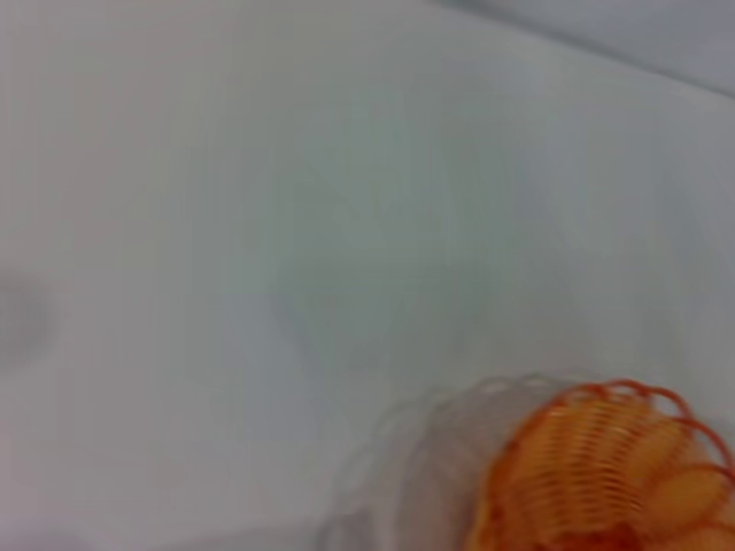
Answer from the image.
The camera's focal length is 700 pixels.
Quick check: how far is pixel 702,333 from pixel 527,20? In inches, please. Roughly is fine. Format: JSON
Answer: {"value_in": 9}
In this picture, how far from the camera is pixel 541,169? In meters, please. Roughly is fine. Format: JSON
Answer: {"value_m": 0.42}
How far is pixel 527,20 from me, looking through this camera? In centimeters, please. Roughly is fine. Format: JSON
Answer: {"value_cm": 44}
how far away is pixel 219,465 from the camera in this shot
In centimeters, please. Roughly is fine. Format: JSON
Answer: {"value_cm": 26}
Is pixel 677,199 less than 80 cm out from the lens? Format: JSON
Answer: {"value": true}
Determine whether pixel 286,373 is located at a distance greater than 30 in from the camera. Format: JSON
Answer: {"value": false}
